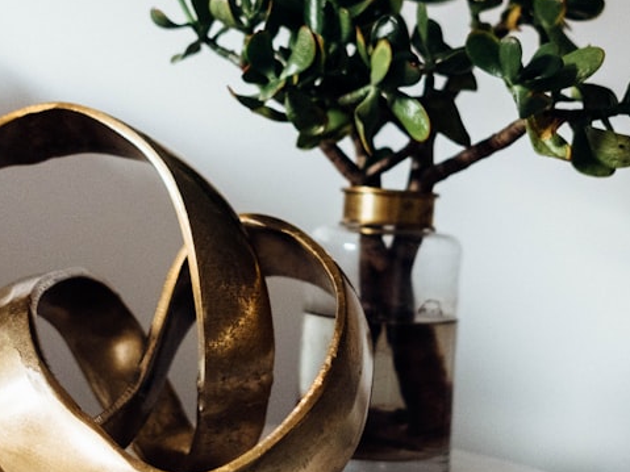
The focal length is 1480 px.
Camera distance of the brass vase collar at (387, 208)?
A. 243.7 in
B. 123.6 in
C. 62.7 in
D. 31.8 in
D.
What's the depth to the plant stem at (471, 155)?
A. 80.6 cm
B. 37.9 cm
A.
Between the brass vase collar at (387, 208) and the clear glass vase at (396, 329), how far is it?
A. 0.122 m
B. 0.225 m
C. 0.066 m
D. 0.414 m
C.
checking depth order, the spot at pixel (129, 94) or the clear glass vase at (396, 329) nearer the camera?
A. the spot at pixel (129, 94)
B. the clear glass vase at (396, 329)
B.
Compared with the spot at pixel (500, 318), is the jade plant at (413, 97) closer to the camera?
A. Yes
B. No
A.
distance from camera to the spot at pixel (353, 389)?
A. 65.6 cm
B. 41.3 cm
A.
